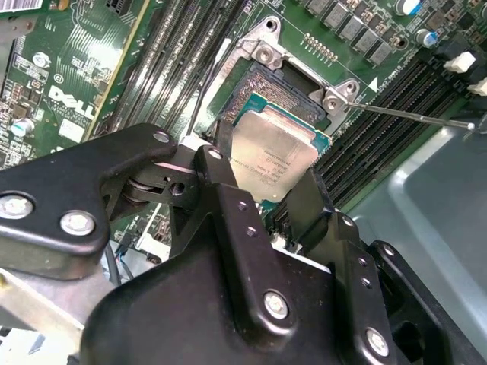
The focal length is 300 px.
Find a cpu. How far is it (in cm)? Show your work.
Location: (283, 144)
Endpoints: (234, 127), (301, 175)
Span in the image = sqrt((301 - 234)**2 + (175 - 127)**2) = 82 px
True span ~ 4.2 cm
Depth = focal length * true span / span in the image = 300 * 4.2 / 82 = 15.4 cm
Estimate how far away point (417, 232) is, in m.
0.165
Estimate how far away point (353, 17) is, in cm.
14.4
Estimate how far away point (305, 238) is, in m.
0.132
